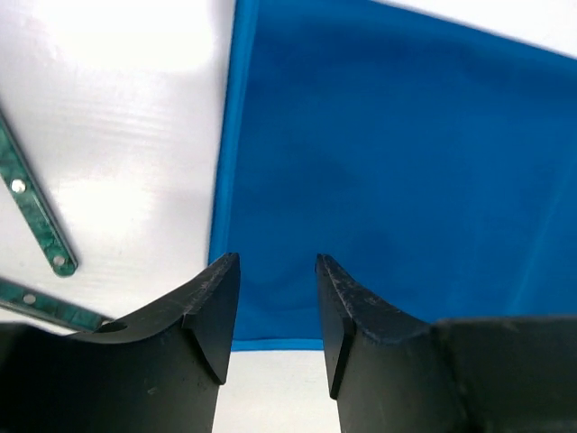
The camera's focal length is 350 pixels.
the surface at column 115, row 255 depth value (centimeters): 22
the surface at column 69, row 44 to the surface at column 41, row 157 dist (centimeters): 6
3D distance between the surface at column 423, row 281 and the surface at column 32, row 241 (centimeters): 27
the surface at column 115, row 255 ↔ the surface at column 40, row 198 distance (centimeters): 5
